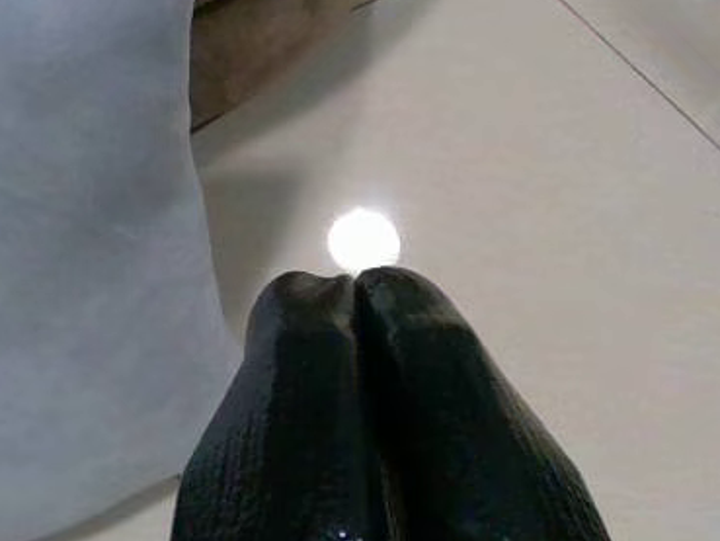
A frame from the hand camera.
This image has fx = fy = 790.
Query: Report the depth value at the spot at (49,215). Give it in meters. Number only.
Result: 0.338
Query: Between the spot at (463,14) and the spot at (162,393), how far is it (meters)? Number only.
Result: 0.534
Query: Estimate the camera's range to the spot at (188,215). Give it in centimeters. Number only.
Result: 41.2
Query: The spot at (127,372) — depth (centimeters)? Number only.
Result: 41.5
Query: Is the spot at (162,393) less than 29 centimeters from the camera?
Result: no
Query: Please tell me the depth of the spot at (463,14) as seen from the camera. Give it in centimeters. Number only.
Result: 80.5
